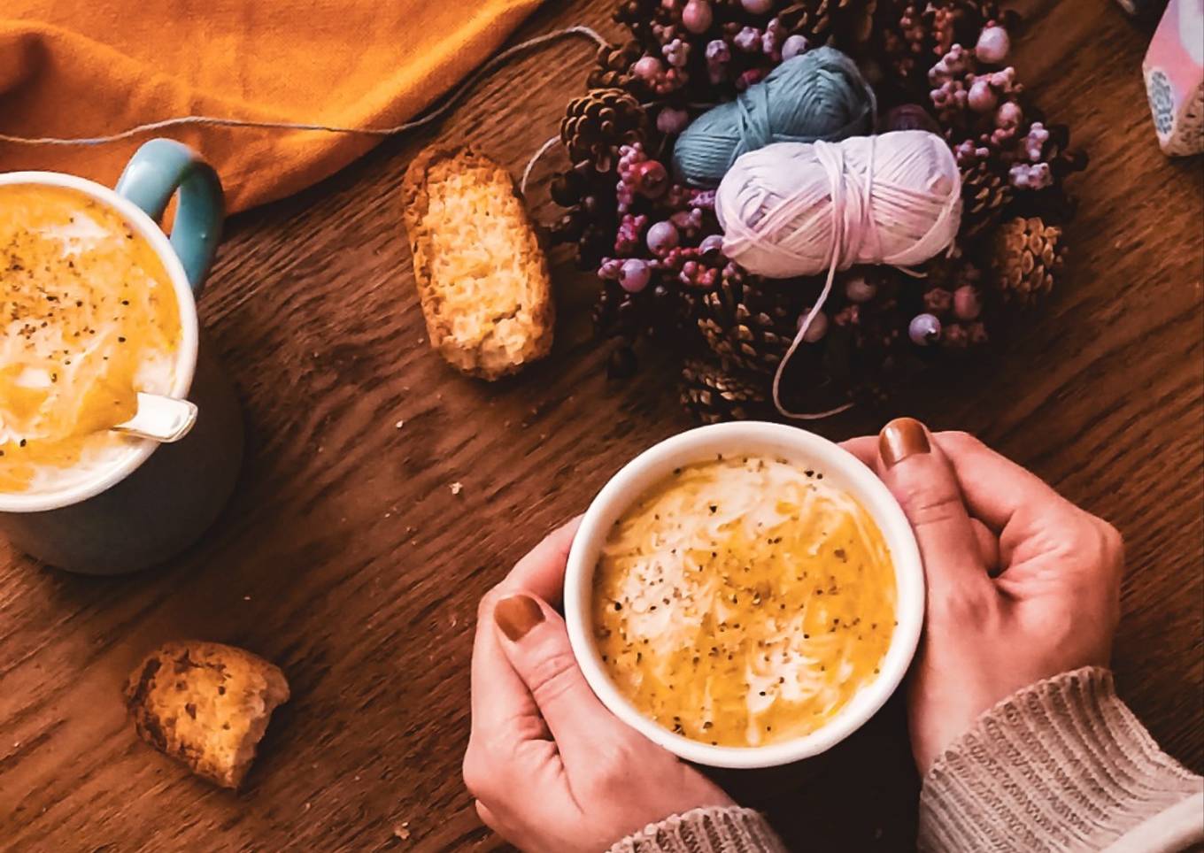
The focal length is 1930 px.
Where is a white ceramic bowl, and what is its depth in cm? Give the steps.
Position in the image: (803, 457)
Endpoints: (574, 544), (922, 614)
Span in the image = sqrt((922 - 574)^2 + (614 - 544)^2) = 355 px
True span ≈ 10.8 cm
Depth = focal length * true span / span in the image = 1930 * 10.8 / 355 = 58.7 cm
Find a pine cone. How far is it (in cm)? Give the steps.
Position in the image: (750, 318)
Endpoints: (698, 318), (798, 320)
Span in the image = sqrt((798 - 698)^2 + (320 - 318)^2) = 100 px
True span ≈ 3.3 cm
Depth = focal length * true span / span in the image = 1930 * 3.3 / 100 = 63.7 cm
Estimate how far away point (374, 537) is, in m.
0.684
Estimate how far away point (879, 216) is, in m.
0.620
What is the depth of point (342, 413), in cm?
69.1
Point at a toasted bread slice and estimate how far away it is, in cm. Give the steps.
Position in the image: (477, 264)
Endpoints: (441, 146), (508, 372)
Span in the image = sqrt((508 - 441)^2 + (372 - 146)^2) = 236 px
True span ≈ 8.3 cm
Depth = focal length * true span / span in the image = 1930 * 8.3 / 236 = 67.9 cm
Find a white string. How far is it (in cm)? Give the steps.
Position in the image: (798, 203)
Endpoints: (728, 254), (959, 172)
Span in the image = sqrt((959 - 728)^2 + (254 - 172)^2) = 245 px
True span ≈ 7.9 cm
Depth = focal length * true span / span in the image = 1930 * 7.9 / 245 = 62.2 cm
